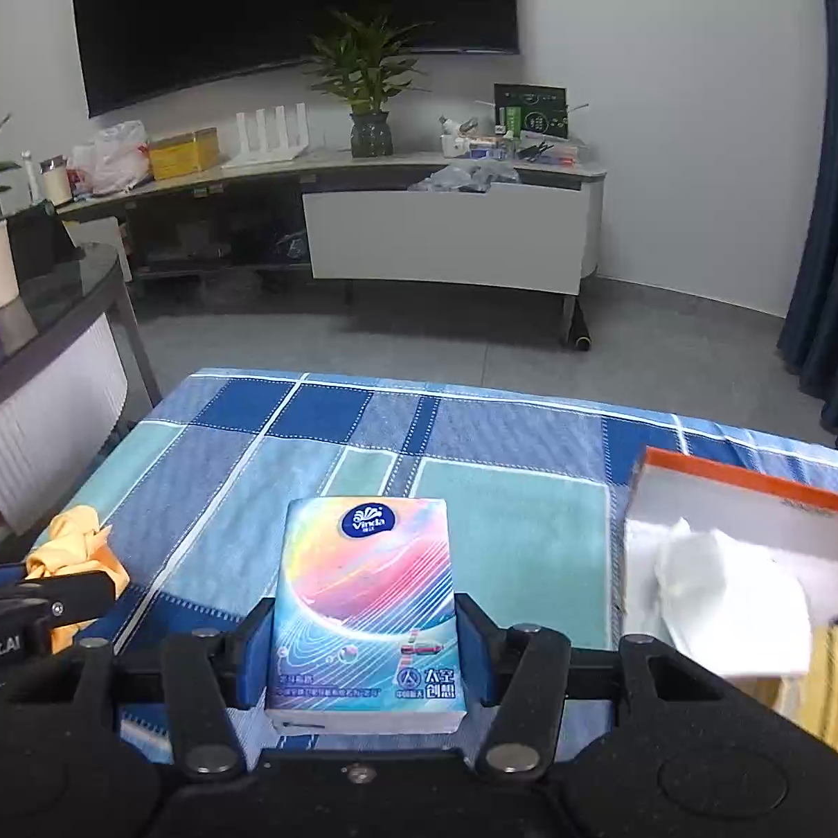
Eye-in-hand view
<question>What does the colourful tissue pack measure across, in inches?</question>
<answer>1.7 inches</answer>
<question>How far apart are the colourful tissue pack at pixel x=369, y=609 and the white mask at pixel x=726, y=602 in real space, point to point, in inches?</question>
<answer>5.4 inches</answer>
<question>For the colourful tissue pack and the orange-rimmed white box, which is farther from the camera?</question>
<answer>The orange-rimmed white box</answer>
